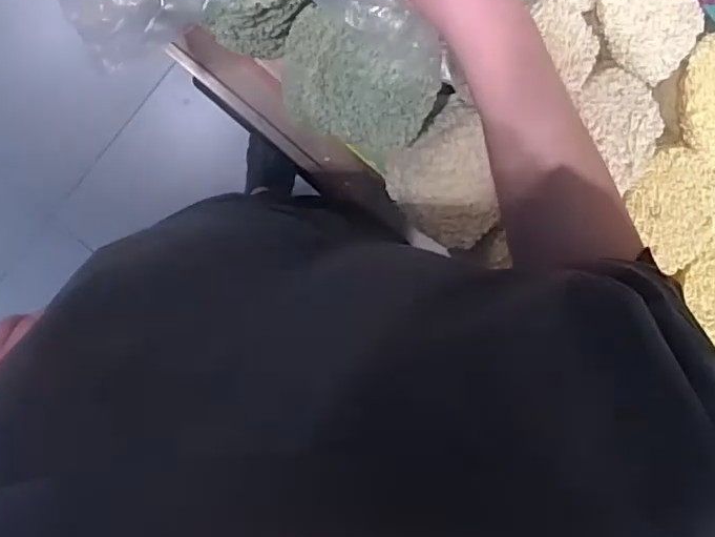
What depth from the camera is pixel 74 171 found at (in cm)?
135.8

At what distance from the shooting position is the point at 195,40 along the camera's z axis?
29.60 inches

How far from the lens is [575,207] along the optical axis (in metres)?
0.441

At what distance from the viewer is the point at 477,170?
56.9cm

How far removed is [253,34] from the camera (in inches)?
22.01

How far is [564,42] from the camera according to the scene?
20.59 inches

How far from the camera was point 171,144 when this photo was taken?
1.355m

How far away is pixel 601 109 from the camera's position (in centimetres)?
54.2

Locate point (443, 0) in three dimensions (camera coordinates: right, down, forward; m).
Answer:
(0.065, -0.165, 0.395)

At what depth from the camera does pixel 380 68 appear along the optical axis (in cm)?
50.8
